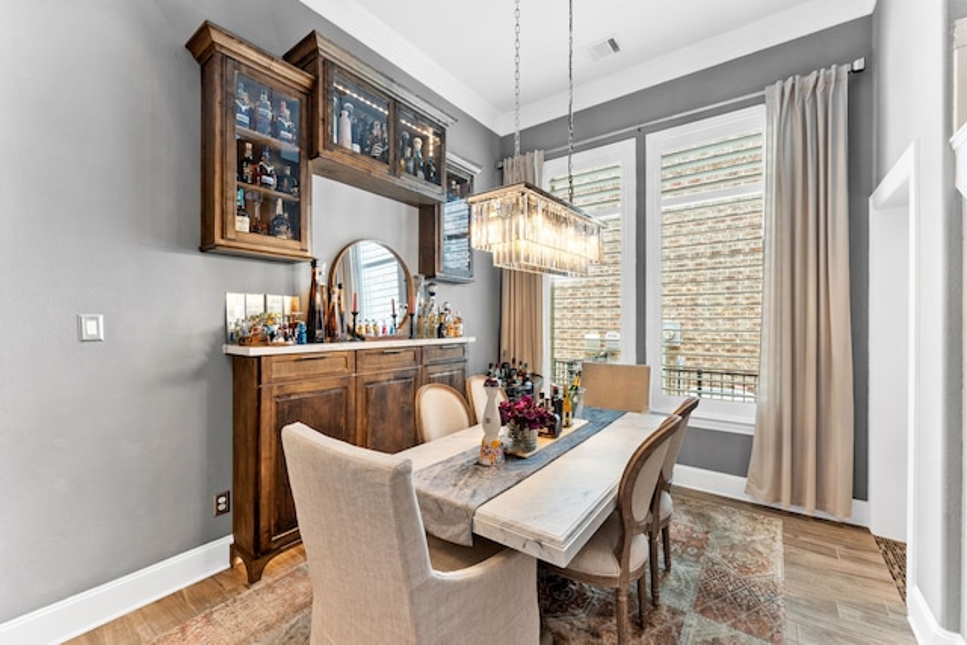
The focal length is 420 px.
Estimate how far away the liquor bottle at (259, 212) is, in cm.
229.1
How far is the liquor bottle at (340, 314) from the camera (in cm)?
271.5
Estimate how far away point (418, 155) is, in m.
3.135
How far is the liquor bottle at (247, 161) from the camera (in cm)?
222.5
